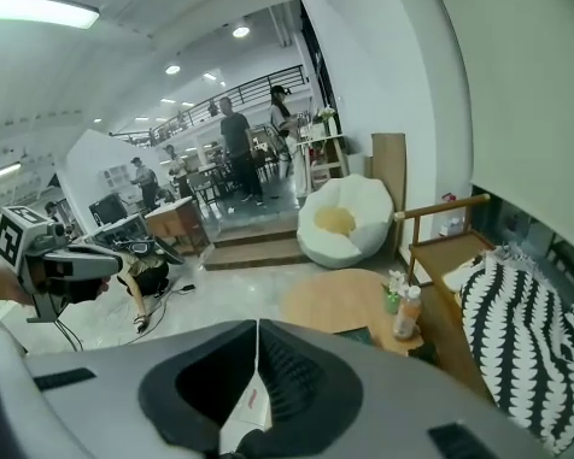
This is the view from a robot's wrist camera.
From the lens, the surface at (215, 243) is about 7.3 feet away.
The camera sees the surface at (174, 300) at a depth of 5.2 feet.
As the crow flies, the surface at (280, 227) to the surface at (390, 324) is 5.5 feet.
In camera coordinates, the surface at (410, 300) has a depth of 1.4 feet.
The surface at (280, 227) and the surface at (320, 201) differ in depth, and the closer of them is the surface at (320, 201).
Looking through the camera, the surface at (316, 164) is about 7.1 feet away.
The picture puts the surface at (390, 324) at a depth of 1.9 feet.
